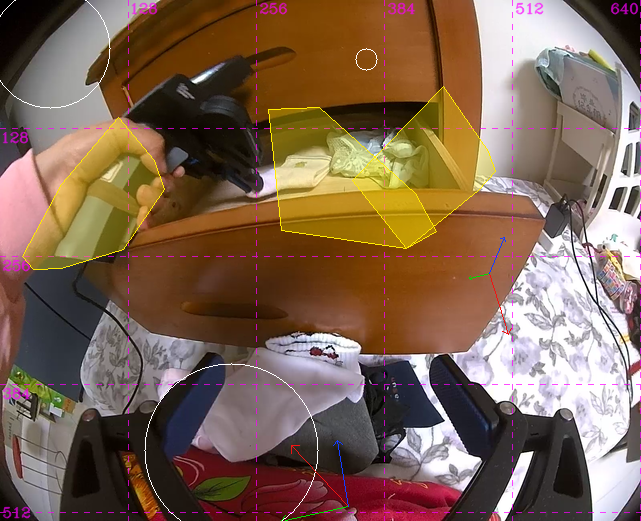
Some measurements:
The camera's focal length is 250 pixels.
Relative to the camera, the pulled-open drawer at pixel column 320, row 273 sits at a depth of 5 inches.
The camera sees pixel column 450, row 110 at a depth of 7 inches.
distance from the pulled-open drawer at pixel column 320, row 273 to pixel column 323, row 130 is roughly 12 inches
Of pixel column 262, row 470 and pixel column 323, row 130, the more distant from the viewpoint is pixel column 323, row 130.
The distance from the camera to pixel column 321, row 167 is 12 inches.
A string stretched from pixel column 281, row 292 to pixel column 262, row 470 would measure 5 inches.
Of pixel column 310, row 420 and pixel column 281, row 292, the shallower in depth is pixel column 281, row 292.
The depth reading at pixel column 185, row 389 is 3 inches.
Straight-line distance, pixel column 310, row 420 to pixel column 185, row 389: 5 inches.
